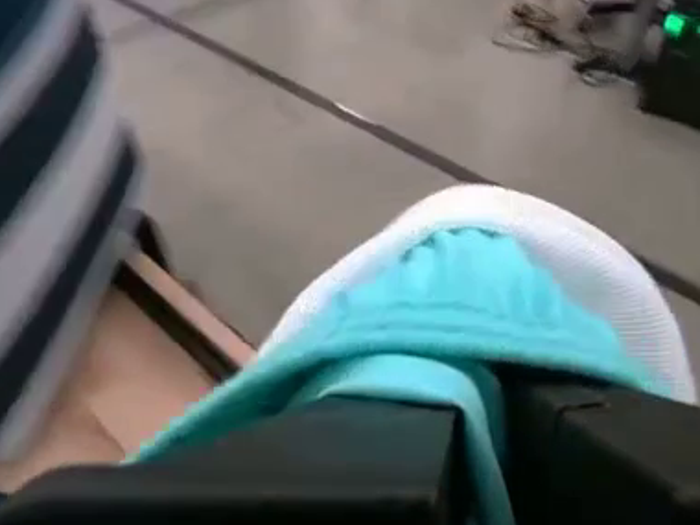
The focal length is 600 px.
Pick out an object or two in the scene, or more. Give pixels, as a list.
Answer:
- turquoise cloth (452, 299)

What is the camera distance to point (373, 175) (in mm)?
2184

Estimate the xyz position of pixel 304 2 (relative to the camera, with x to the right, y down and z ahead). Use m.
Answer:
(-0.239, -1.431, 3.327)

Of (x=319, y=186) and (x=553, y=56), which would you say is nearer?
(x=319, y=186)

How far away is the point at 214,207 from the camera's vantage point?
2084 millimetres

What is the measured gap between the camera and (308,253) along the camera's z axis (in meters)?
1.909

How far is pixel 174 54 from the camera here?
292.3cm

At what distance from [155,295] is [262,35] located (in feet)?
8.792

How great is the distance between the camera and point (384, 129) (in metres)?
2.399

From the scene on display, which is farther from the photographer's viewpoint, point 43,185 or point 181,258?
point 181,258

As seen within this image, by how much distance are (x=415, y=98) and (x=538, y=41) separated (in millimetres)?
849

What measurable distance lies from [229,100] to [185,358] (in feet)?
7.147

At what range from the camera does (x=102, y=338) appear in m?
0.617

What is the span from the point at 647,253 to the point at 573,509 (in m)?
1.984

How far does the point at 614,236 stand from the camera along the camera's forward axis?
6.164 ft

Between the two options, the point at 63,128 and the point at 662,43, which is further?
the point at 662,43

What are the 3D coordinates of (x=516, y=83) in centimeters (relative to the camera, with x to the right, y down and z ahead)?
(74.8, -79.7, 260.7)

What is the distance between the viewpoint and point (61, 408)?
1.830 ft
